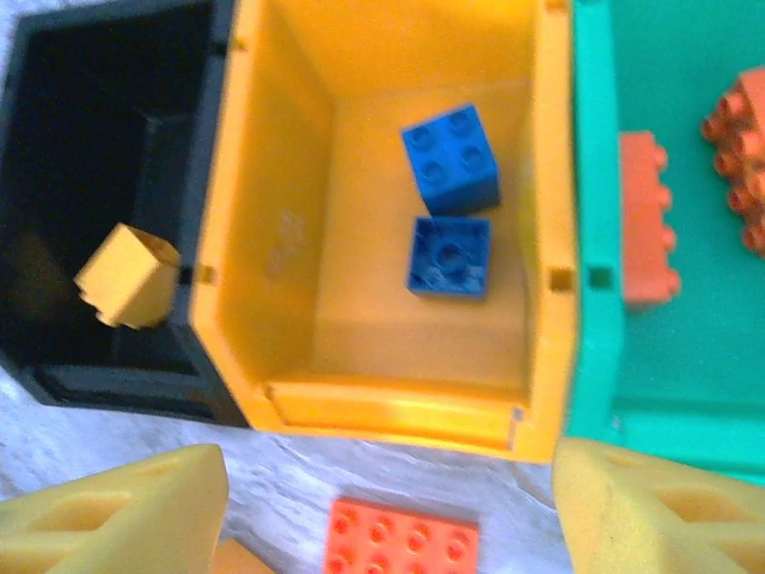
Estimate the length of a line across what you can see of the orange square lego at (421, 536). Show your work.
Physical size ≈ 6.4 cm
Edges: (328, 536), (478, 536)
Size in the image = 478 - 328 = 150 px
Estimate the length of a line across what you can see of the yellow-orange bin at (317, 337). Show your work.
Physical size ≈ 12.1 cm
Edges: (202, 230), (574, 230)
Size in the image = 574 - 202 = 372 px
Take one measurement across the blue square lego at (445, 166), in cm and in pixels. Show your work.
Physical size ≈ 3.1 cm
Edges: (415, 177), (491, 152)
Size in the image = √((491 - 415)² + (177 - 152)²) = 80 px
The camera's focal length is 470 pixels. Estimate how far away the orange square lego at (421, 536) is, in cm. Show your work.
Depth = focal length × physical size / size in the image = 470 × 6.4 / 150 = 20.1 cm
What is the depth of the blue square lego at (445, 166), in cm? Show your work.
Depth = focal length × physical size / size in the image = 470 × 3.1 / 80 = 18.2 cm
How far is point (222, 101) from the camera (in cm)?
17.3
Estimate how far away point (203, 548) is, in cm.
8.4
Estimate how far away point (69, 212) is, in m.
0.23
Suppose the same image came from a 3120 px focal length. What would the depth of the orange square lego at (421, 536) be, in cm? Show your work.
Depth = focal length × physical size / size in the image = 3120 × 6.4 / 150 = 133.1 cm
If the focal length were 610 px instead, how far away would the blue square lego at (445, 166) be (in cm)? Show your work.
Depth = focal length × physical size / size in the image = 610 × 3.1 / 80 = 23.6 cm
